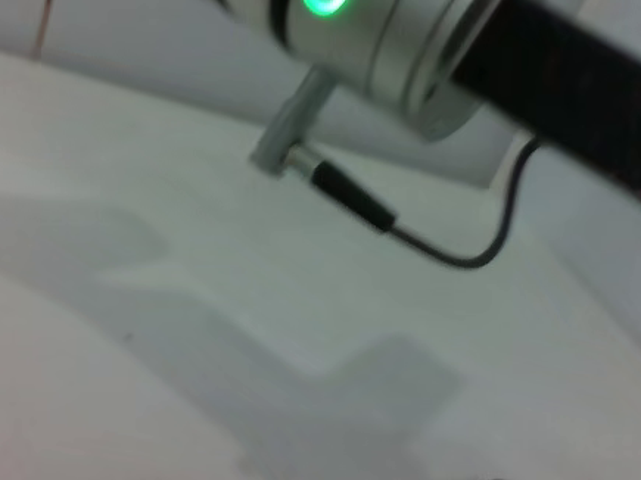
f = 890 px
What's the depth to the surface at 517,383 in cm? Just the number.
45.6

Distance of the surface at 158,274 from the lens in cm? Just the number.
41.1

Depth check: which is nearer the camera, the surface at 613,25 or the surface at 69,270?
surface at 69,270

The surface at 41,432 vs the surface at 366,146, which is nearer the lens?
surface at 41,432

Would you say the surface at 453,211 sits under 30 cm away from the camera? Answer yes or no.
No

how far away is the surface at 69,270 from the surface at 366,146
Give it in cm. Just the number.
31.5

